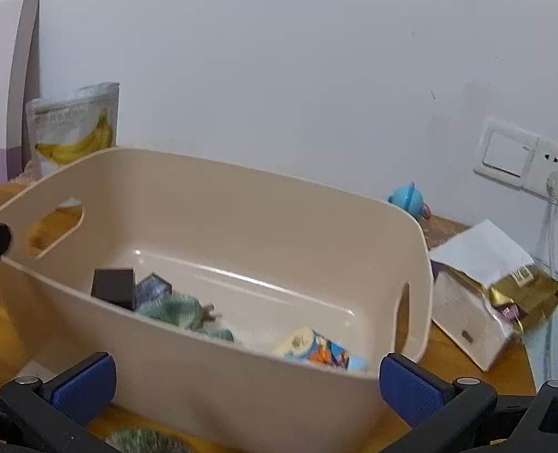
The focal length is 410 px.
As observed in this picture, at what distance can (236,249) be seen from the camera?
0.40 meters

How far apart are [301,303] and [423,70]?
38.5cm

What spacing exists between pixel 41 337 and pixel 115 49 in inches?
21.87

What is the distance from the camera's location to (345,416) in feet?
0.63

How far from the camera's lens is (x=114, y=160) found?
0.37 meters

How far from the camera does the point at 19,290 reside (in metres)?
0.21

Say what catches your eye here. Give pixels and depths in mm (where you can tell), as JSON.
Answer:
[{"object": "colourful snack packet", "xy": [324, 350], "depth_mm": 312}, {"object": "blue toy", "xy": [407, 198]}, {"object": "banana chips pouch", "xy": [74, 131], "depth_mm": 463}, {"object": "black box", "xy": [114, 286], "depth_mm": 295}, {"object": "teal cloth", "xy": [180, 309], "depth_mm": 306}, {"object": "beige plastic bin", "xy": [257, 386], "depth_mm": 188}]

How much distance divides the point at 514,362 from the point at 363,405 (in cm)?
27.3

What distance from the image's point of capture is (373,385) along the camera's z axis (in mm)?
175

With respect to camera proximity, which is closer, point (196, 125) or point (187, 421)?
point (187, 421)

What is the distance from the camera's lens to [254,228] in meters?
0.39

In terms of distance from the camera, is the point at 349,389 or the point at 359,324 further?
the point at 359,324

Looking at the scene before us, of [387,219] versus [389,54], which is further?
[389,54]

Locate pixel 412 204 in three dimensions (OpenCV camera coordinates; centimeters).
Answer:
(17.7, -3.1, 52.8)

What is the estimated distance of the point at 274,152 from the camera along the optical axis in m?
0.65

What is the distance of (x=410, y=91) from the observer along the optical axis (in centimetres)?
56.0

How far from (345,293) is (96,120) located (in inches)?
14.55

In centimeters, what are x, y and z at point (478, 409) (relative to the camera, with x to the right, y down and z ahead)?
(4.3, 3.8, 7.4)
